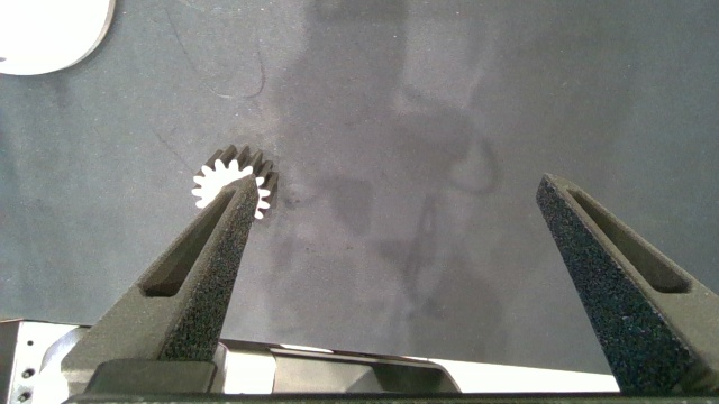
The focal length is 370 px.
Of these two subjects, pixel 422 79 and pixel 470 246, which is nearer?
pixel 422 79

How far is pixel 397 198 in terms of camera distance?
0.278 meters

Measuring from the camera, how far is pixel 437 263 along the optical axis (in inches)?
12.12

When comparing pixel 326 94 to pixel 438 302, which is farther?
pixel 438 302

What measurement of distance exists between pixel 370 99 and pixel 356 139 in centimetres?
2.9

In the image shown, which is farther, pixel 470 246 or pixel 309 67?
pixel 470 246

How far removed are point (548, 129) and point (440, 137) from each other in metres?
0.076

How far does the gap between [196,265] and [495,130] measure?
0.737 ft

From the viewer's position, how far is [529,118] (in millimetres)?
252

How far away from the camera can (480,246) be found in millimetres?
301

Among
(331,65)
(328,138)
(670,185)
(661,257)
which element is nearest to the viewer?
(661,257)

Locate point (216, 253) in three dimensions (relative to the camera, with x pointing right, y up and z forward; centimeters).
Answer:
(-3.7, -1.3, 9.1)

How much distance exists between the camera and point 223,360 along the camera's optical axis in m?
0.405

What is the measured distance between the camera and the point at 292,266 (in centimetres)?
30.6

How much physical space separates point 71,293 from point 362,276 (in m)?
0.252

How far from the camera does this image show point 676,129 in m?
0.258

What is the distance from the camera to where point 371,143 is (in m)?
0.257

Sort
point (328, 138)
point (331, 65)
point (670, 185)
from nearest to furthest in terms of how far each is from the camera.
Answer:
point (331, 65) < point (328, 138) < point (670, 185)

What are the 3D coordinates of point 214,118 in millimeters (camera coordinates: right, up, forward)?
(-102, 57, 246)

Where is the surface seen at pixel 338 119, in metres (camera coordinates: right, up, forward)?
(-0.018, 0.057, 0.248)

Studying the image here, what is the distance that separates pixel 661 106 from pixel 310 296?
302mm

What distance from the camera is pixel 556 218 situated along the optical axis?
0.114m

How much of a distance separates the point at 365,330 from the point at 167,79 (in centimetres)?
26.2
